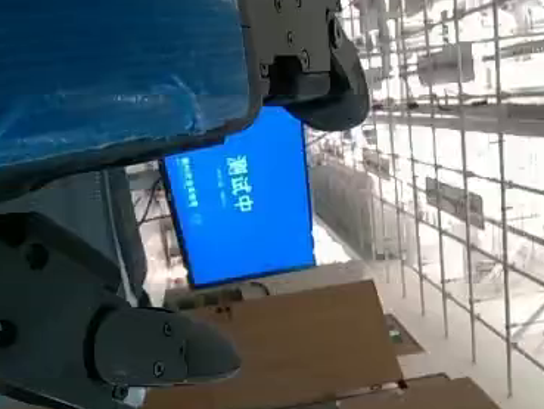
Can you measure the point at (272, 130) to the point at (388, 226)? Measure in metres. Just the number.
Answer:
3.869
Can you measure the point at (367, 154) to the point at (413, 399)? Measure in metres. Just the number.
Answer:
2.517
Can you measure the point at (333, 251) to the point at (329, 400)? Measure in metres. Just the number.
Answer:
2.085
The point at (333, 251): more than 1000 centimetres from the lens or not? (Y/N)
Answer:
N.
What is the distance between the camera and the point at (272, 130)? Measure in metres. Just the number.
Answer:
1.344
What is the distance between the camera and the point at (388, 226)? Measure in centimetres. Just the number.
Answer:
505.9
